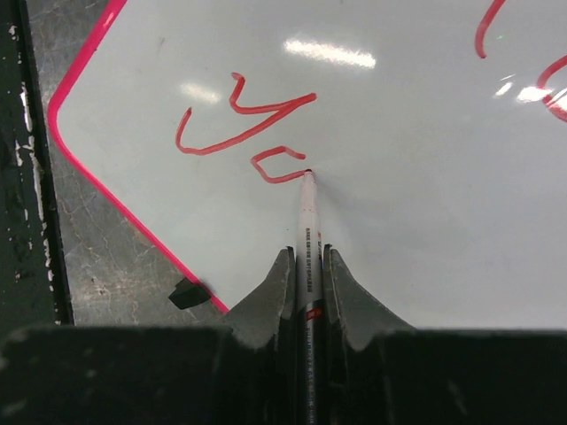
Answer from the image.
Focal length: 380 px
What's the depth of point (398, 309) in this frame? 0.209 meters.
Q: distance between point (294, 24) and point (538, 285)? 0.164 meters.
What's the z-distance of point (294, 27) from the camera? 0.155 meters.
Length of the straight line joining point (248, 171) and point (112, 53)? 0.084 meters.
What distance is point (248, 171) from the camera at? 0.198 meters.
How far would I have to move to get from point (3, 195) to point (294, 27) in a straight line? 0.215 meters.
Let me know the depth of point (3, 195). 0.255 meters.
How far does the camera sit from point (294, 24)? 0.155 meters.
